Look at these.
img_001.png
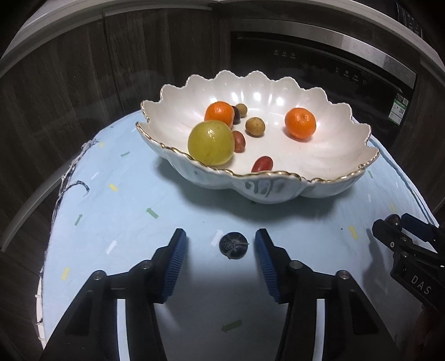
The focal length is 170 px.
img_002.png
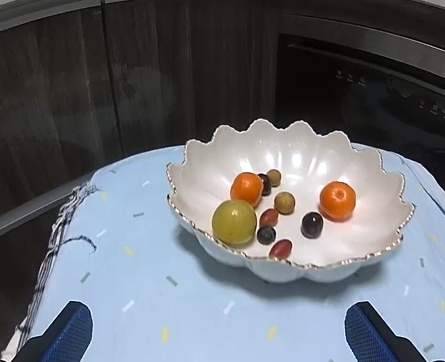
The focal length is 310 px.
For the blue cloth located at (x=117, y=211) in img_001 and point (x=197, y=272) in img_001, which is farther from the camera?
blue cloth located at (x=117, y=211) in img_001
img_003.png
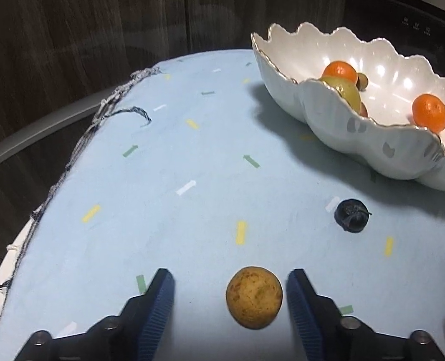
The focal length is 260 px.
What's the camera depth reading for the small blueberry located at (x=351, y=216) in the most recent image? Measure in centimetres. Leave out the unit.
14.0
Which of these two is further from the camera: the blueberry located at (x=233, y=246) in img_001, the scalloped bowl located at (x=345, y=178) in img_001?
blueberry
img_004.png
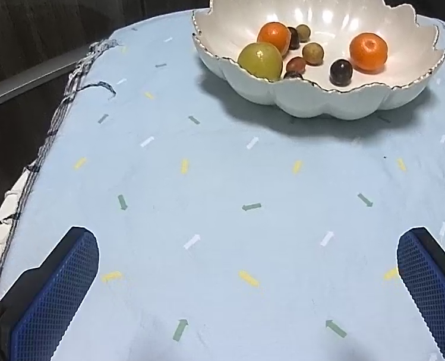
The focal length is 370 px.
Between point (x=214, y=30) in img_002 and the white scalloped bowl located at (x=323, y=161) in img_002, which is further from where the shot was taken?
point (x=214, y=30) in img_002
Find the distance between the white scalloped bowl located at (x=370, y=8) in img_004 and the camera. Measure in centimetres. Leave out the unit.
42.4
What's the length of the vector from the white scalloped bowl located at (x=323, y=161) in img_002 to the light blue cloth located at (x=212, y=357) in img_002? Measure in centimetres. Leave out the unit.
31.2
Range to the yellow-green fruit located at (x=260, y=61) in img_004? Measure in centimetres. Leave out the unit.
34.8
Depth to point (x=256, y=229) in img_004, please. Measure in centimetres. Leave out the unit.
26.7
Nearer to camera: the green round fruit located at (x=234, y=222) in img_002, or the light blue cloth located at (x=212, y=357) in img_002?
light blue cloth
